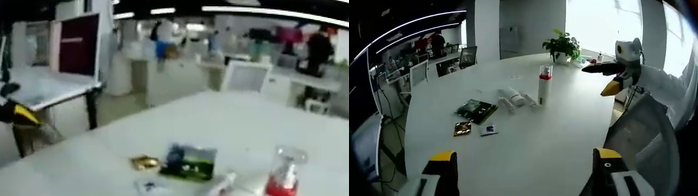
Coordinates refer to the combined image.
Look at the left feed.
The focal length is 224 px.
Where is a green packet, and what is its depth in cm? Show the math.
Location: (189, 161)
Edges: (165, 159), (214, 166)
Size in the image = sqrt((214 - 165)^2 + (166 - 159)^2) = 49 px
Physical size: about 11.6 cm
Depth = focal length * physical size / size in the image = 224 * 11.6 / 49 = 53.0 cm
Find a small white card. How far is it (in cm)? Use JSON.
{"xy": [150, 184], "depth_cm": 43.4}
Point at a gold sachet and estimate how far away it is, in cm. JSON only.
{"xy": [143, 162], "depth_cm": 51.1}
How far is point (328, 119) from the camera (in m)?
0.894
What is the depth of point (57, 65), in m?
0.777
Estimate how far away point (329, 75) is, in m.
3.044
